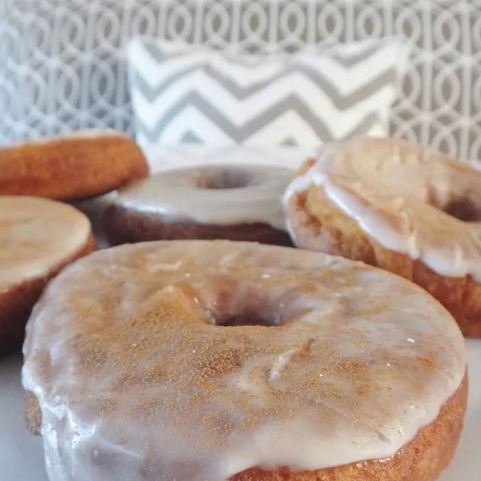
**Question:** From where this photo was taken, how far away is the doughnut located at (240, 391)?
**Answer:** 196mm.

